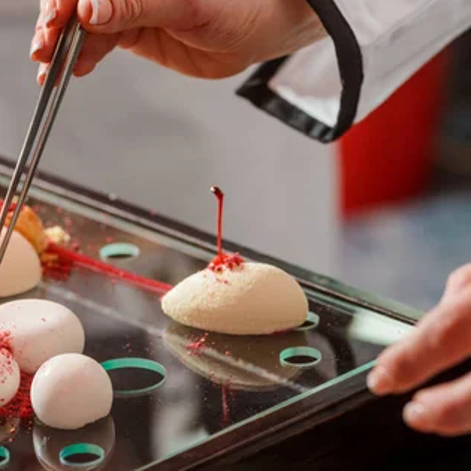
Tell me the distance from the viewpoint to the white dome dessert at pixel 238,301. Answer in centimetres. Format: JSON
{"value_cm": 87.2}
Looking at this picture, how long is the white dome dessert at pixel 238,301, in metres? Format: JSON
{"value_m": 0.064}
